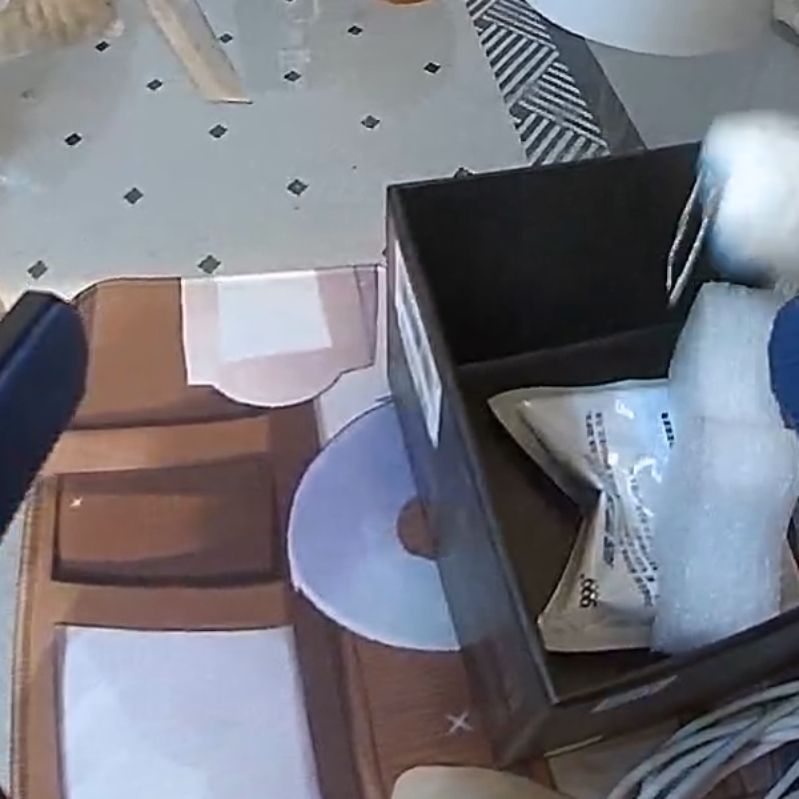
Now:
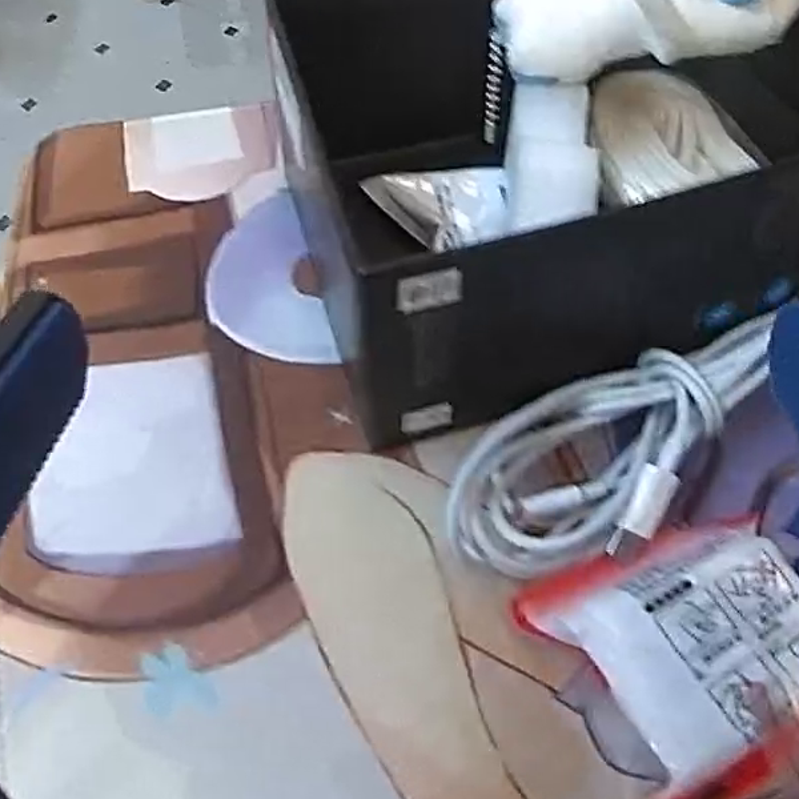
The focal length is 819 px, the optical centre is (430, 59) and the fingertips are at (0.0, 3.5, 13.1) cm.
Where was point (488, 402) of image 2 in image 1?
[644, 716]
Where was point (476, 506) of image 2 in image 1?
out of view
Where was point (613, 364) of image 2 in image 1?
[791, 670]
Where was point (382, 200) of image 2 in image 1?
[520, 432]
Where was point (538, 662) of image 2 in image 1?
out of view
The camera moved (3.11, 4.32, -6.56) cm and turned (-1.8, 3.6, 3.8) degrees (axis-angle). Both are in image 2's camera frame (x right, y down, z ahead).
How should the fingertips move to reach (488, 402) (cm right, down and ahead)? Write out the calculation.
Match in image 1: (644, 716)
Lens distortion: too large to triangulate
Depth by eye ≈ 19.8 cm
Right of the camera ≈ 1.5 cm
Down from the camera ≈ 8.9 cm
From the fingertips = (right, down, depth) - fingertips = (1.5, 8.9, 19.8) - (0.0, 3.5, 13.1) = (1.5, 5.4, 6.7) cm
If I closed now, would that point be between the fingertips? no
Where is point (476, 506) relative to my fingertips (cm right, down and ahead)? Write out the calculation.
Match in image 1: out of view, so can't triangulate
Depth by eye ≈ 16.2 cm
Right of the camera ≈ 1.0 cm
Down from the camera ≈ 9.9 cm
From the fingertips = (right, down, depth) - fingertips = (1.0, 9.9, 16.2) - (0.0, 3.5, 13.1) = (1.0, 6.4, 3.1) cm
If I closed now, would that point be between the fingertips? no
